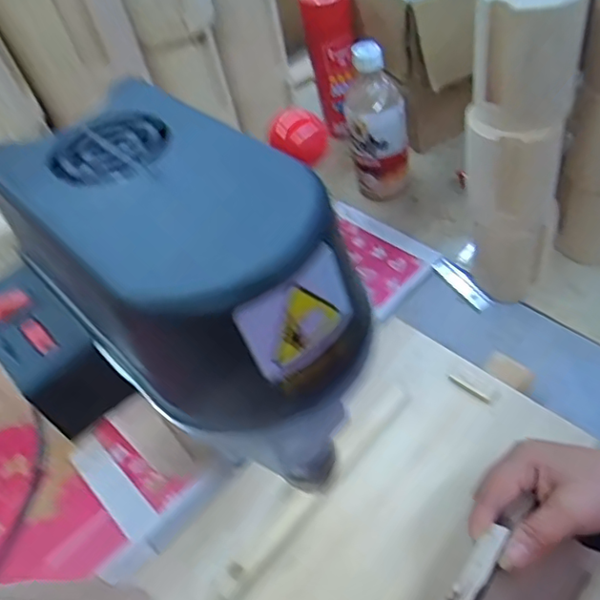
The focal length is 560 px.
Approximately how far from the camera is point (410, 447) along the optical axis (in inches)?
17.73

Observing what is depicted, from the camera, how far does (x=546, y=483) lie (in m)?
0.340

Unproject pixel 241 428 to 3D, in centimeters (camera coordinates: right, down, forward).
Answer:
(-1.9, 4.4, 20.1)

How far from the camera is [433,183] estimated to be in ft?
2.343

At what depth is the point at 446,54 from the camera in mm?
596

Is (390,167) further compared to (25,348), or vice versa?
(390,167)

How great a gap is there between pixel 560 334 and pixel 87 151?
0.470 m

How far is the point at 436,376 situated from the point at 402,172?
29.1cm

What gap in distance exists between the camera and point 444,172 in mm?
718

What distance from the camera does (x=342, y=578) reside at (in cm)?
40.3

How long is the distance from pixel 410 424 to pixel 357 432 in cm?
4.5

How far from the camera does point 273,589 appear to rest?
1.351 ft

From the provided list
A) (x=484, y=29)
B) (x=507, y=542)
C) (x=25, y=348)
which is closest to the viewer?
(x=25, y=348)

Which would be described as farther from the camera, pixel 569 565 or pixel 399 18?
pixel 399 18

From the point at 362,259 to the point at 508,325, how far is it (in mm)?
183

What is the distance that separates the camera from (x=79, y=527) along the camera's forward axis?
0.508 meters

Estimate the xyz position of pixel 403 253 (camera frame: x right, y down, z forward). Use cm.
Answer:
(12.3, -5.5, 64.8)

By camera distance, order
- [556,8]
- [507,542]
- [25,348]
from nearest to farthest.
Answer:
[25,348], [507,542], [556,8]

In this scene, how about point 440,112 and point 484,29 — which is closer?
point 484,29

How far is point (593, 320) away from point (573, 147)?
17.2 cm

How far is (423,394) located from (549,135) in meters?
0.239

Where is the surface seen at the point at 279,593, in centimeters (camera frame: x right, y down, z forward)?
(-1.3, 20.6, 40.9)

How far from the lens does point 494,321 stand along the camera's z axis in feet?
1.845
